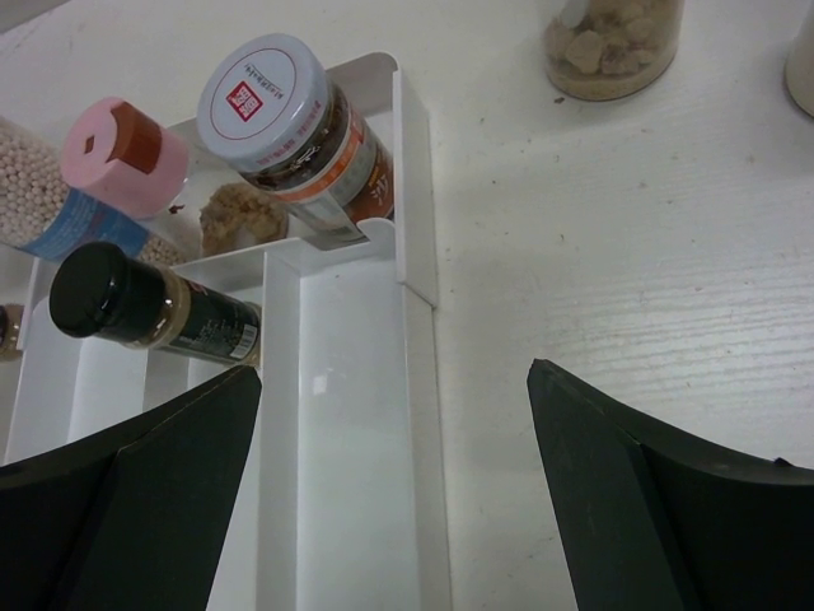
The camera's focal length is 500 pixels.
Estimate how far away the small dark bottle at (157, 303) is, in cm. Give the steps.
Actual size ≈ 3.5 cm
Edge pixels: (150, 348), (163, 270)
Size in pixels = √((163 - 150)² + (348 - 270)²) = 79 px
Depth = focal length · actual size / size in pixels = 500 · 3.5 / 79 = 22.2 cm
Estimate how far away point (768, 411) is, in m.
0.194
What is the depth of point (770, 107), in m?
0.224
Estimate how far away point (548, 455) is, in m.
0.130
